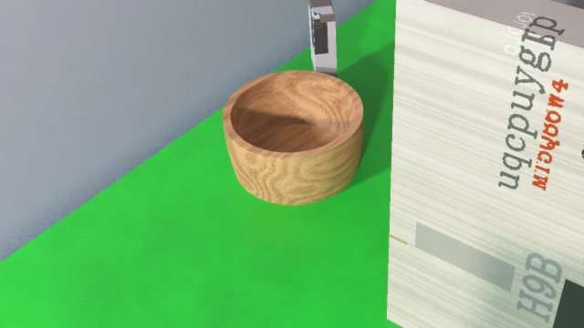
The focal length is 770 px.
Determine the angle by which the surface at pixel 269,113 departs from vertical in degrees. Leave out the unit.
5
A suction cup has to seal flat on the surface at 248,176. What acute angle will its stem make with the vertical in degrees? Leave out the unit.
85
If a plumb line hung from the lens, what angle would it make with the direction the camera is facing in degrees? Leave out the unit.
48
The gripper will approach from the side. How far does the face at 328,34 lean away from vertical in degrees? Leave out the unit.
0
